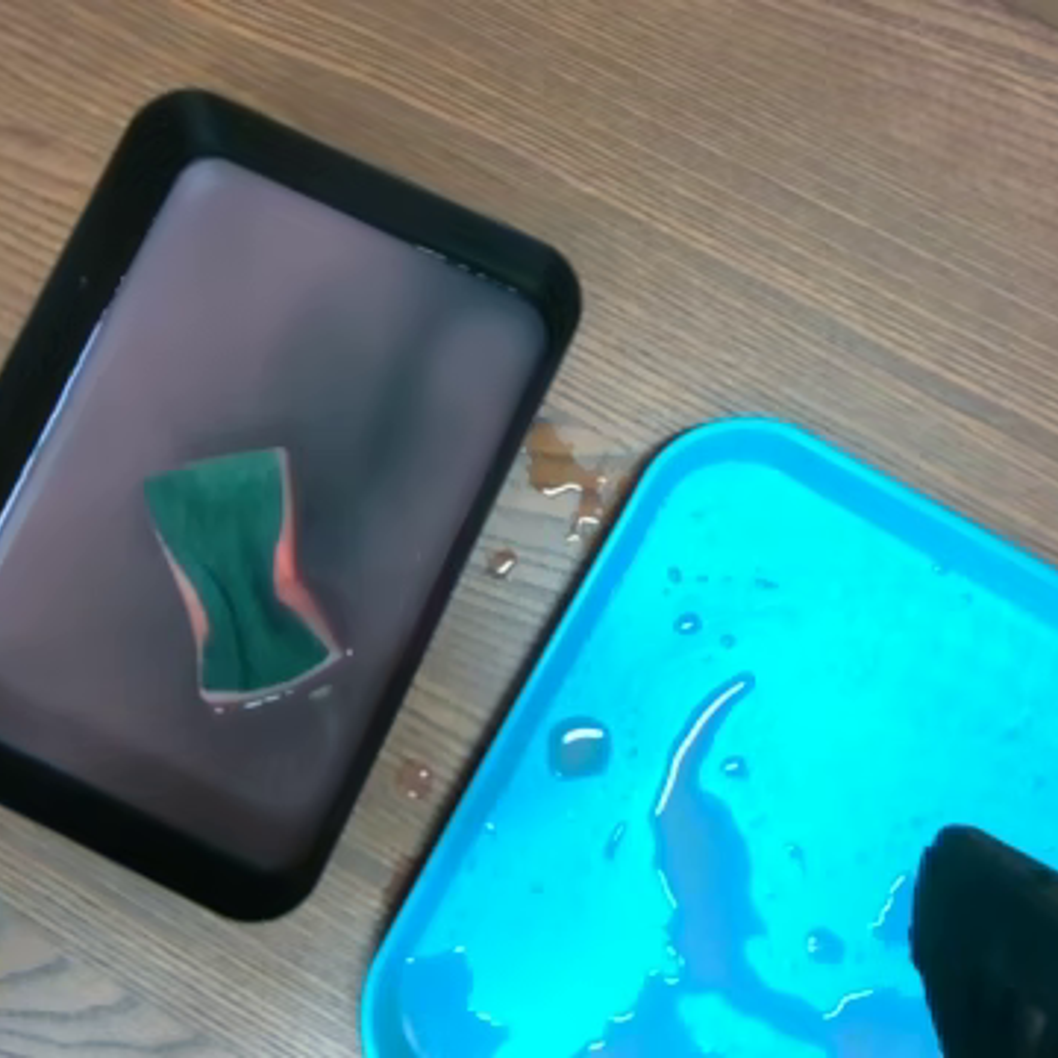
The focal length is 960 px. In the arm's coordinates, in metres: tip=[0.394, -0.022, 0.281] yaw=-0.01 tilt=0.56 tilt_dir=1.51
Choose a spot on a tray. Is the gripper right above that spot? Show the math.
Tray: pixel (833, 680)
Spot straight below the gripper: (423, 691)
Error right in the image ≈ 0.165 m
Error up in the image ≈ 0.006 m
Image right, in the arm's axes = (cos(yaw), sin(yaw)) = (cos(-0.01), sin(-0.01)) = (1.000, -0.010)
Image up, in the arm's axes = (-sin(yaw), cos(yaw)) = (0.010, 1.000)
Move = error right * image right + error up * image up = 0.165 * (1.000, -0.010) + 0.006 * (0.010, 1.000) = (0.165, 0.004) m
Goal = tip + move = (0.394, -0.022) + (0.165, 0.004) = (0.559, -0.018) m
Length of the move = sqrt(0.165^2 + 0.004^2) = 0.165 m
Lined up (within 0.02 m)? 0.165 >= 0.02, so no
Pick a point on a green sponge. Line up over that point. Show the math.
Green sponge: pixel (224, 498)
Spot straight below the gripper: (423, 691)
Error right in the image ≈ -0.076 m
Error up in the image ≈ 0.072 m
Image right, in the arm's axes = (cos(yaw), sin(yaw)) = (cos(-0.01), sin(-0.01)) = (1.000, -0.010)
Image up, in the arm's axes = (-sin(yaw), cos(yaw)) = (0.010, 1.000)
Move = error right * image right + error up * image up = -0.076 * (1.000, -0.010) + 0.072 * (0.010, 1.000) = (-0.075, 0.073) m
Goal = tip + move = (0.394, -0.022) + (-0.075, 0.073) = (0.319, 0.051) m
Length of the move = sqrt((-0.075)^2 + 0.073^2) = 0.105 m
Lined up to begin with (within 0.02 m)? 0.105 >= 0.02, so no
